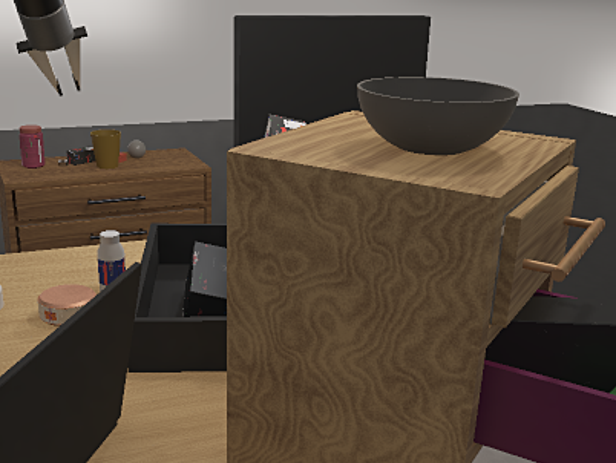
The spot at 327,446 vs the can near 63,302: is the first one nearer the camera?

Yes

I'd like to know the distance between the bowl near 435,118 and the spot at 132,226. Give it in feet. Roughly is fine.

6 ft

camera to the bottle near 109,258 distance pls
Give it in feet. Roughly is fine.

4 ft

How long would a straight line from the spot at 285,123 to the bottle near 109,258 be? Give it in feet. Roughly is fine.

1 ft

